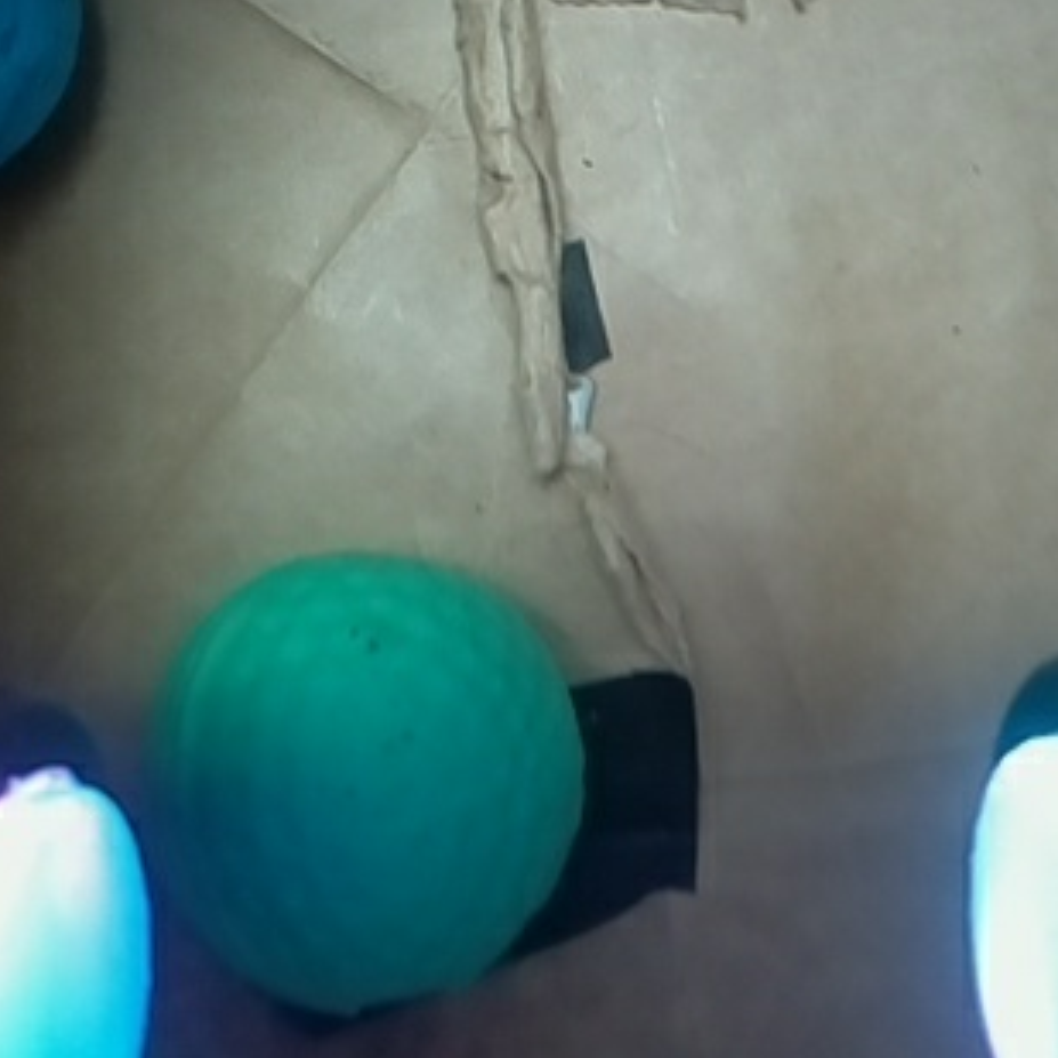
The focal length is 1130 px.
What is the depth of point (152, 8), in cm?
13.0
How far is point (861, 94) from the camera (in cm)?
12.8
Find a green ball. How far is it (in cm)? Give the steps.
Location: (368, 761)
Edges: (344, 555), (389, 1001)
Size in pixels = √((389 - 344)² + (1001 - 555)²) = 448 px
Physical size ≈ 4.0 cm
Depth = focal length · physical size / size in pixels = 1130 · 4.0 / 448 = 10.1 cm
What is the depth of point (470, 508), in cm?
13.0
